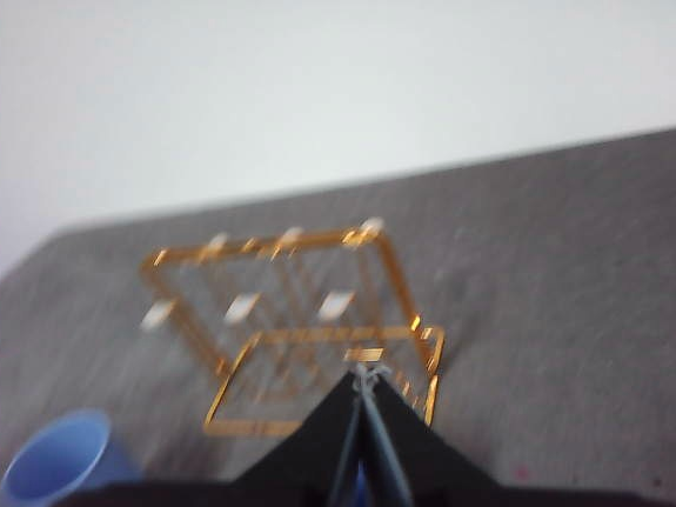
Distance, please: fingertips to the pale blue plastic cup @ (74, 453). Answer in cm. Approximately 40.8 centimeters.
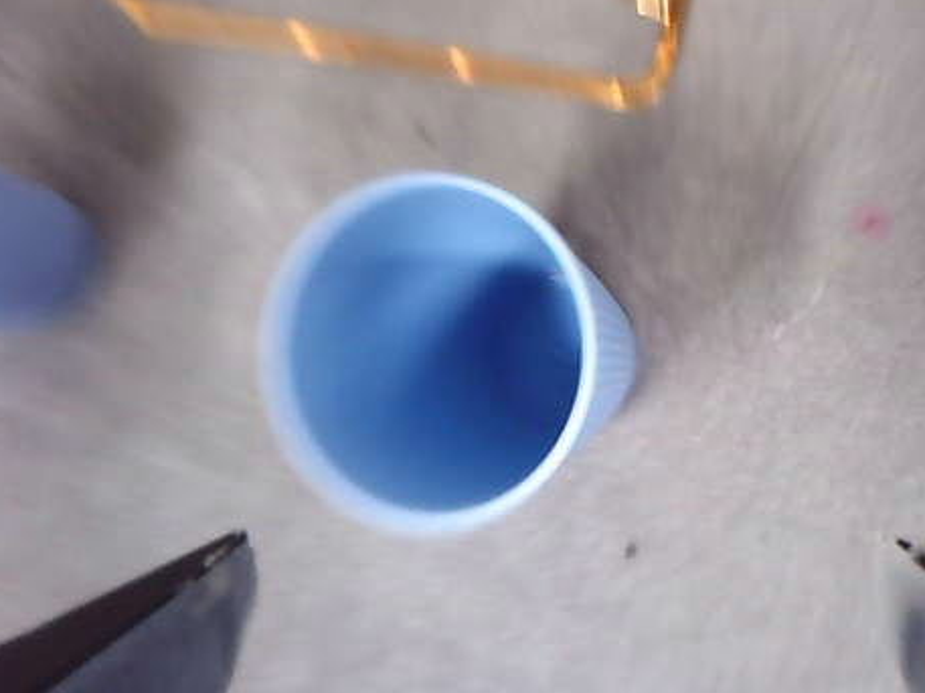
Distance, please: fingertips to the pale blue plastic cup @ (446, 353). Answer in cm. Approximately 17.9 centimeters.
